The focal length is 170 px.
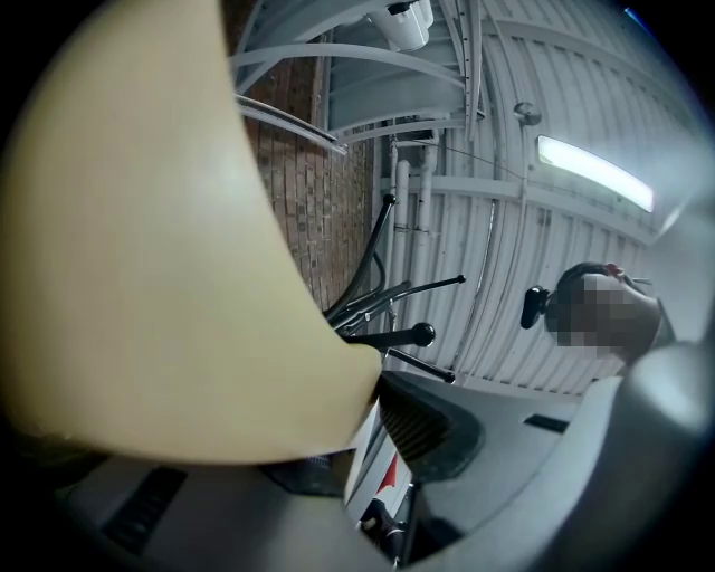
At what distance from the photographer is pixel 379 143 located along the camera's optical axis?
1.193m

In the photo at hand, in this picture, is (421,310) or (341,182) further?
(421,310)

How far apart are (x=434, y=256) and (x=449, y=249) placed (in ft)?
0.535

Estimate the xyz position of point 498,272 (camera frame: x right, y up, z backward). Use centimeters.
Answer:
(127.6, 14.0, -128.4)

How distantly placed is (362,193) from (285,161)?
0.684 metres

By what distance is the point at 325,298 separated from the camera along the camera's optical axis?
3.339 feet

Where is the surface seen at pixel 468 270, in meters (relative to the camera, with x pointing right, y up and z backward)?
(1.042, 0.156, -1.442)

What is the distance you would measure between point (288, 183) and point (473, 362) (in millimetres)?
2313

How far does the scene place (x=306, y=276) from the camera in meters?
0.842

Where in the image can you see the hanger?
[168,222]

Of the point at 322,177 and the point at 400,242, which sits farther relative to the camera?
the point at 400,242

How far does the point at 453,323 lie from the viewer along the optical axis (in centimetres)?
166.5

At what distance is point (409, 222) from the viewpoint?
4.131 ft

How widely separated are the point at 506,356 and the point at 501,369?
0.187 meters

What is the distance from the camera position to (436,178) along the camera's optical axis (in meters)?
1.159

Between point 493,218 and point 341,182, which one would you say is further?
point 493,218

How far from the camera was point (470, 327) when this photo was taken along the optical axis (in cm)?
155.9

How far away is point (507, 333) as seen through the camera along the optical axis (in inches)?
54.48
